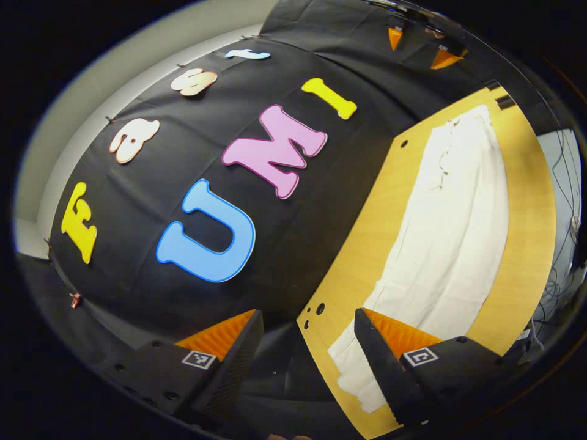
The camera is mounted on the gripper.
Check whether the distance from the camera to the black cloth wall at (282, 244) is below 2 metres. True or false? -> true
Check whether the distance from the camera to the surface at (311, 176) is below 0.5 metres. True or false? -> false
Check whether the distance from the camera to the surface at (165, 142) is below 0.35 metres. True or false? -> false
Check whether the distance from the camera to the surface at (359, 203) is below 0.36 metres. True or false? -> false
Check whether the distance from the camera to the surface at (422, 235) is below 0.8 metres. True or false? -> true
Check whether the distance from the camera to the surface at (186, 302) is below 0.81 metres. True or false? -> true
